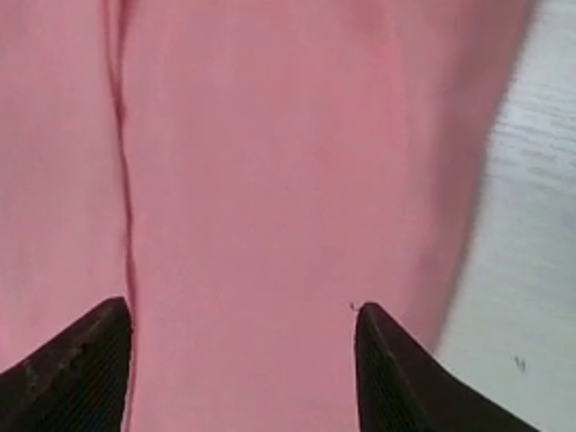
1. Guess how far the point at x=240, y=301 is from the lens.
277 millimetres
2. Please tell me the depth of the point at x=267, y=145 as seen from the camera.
239 millimetres
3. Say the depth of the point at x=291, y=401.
287 millimetres
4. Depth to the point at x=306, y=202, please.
240 millimetres
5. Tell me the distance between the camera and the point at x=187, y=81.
246 millimetres
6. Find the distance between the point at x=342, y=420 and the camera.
276 millimetres
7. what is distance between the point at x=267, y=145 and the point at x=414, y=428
157 millimetres
